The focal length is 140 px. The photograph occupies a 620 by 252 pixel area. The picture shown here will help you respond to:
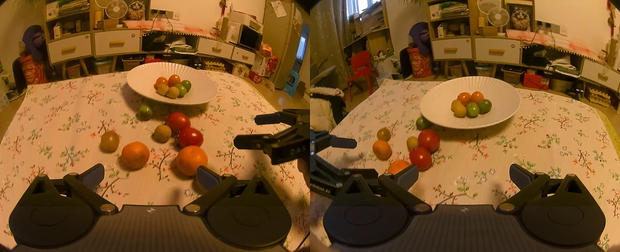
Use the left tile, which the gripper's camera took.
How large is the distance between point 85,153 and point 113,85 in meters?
0.209

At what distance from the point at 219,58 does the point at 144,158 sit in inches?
62.93

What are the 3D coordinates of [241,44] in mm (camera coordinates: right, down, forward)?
(997, -973, 1136)

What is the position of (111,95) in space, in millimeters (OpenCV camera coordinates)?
(-89, -86, 315)

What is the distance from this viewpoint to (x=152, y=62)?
1.156 meters

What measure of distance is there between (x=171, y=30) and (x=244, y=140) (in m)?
1.196

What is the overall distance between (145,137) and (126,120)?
5.0 cm

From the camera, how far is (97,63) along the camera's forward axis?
3.444 feet

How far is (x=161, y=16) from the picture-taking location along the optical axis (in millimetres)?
1047

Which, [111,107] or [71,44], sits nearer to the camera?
[111,107]

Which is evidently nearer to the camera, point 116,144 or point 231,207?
point 231,207

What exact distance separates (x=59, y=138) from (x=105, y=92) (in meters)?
0.157

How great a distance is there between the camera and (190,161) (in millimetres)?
174

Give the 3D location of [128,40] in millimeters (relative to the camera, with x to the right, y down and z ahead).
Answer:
(-177, -726, 961)

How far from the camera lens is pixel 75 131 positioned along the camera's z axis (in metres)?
0.231

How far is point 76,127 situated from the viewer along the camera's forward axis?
237 millimetres

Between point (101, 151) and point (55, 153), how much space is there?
0.261ft

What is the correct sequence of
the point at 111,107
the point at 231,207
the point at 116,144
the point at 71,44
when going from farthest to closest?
1. the point at 71,44
2. the point at 111,107
3. the point at 116,144
4. the point at 231,207

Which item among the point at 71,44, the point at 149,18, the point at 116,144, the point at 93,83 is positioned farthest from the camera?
the point at 149,18

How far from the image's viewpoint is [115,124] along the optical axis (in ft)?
0.825

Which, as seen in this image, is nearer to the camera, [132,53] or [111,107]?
[111,107]

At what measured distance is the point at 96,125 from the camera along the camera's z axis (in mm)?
247

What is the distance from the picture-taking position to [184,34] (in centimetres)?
103.5
